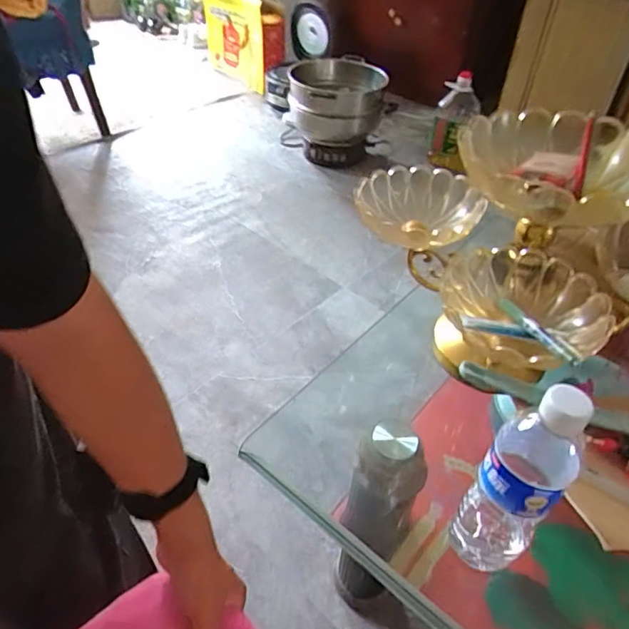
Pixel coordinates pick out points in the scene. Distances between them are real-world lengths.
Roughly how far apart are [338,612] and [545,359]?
24.86 inches

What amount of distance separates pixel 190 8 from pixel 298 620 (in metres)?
2.627

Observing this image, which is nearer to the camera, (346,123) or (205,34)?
(346,123)

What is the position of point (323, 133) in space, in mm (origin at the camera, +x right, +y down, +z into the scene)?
(31, -626, 1704)

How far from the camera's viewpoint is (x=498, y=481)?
1.258ft

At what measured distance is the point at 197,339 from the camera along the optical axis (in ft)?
4.045

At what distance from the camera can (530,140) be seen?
560mm

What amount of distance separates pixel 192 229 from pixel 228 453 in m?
0.793

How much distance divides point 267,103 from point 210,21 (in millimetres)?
515

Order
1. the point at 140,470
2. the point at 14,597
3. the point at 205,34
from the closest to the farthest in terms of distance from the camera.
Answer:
the point at 140,470, the point at 14,597, the point at 205,34

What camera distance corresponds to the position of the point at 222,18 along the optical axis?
2.117 meters

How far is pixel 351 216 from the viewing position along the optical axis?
1.594 meters

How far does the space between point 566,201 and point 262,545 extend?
2.494 feet

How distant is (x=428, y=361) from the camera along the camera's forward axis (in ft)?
3.818

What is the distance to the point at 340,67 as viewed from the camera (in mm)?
1710

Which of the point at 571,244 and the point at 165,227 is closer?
the point at 571,244

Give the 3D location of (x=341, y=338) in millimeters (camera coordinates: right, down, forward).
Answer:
(66, 59, 1225)

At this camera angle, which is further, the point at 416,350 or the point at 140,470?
the point at 416,350

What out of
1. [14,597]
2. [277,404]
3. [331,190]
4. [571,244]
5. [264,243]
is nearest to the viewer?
[14,597]

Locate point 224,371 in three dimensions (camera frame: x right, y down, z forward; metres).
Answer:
(-0.210, 0.134, 1.157)

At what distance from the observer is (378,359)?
3.885ft

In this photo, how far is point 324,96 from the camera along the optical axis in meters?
1.595

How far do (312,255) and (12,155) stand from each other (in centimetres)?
124.3
